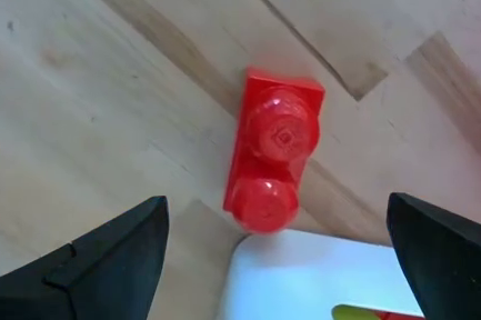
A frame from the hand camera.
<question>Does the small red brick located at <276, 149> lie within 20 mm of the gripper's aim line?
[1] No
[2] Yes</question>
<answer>2</answer>
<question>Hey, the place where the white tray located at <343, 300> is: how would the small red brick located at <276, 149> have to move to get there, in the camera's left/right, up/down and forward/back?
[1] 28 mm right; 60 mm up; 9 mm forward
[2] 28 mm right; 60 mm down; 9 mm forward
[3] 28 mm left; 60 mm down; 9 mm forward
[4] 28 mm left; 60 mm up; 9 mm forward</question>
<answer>2</answer>
